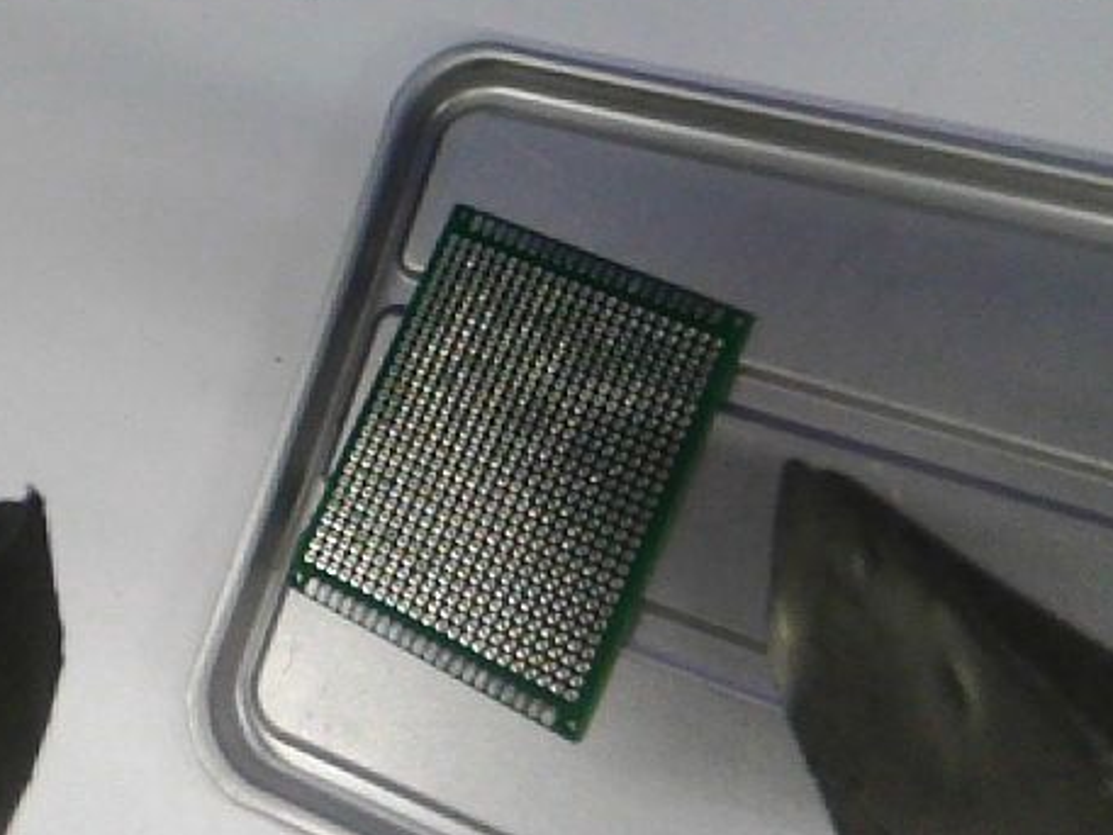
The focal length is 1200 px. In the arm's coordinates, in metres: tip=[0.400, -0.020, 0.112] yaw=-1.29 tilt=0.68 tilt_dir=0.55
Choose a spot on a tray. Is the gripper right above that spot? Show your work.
Tray: pixel (963, 298)
Where the gripper would land: (546, 592)
Offset right in the image ≈ 0.075 m
Offset up in the image ≈ 0.047 m
Image right, in the arm's axes = (cos(yaw), sin(yaw)) = (cos(-1.29), sin(-1.29)) = (0.277, -0.961)
Image up, in the arm's axes = (-sin(yaw), cos(yaw)) = (0.961, 0.277)
Move = offset right × image right + offset up × image up = 0.075 × (0.277, -0.961) + 0.047 × (0.961, 0.277) = (0.066, -0.059) m
Target = tip + move = (0.400, -0.020) + (0.066, -0.059) = (0.466, -0.079) m
Length of the move = √(0.066² + (-0.059)²) = 0.089 m
Lined up (within 0.02 m)? 0.089 ≥ 0.02, so no
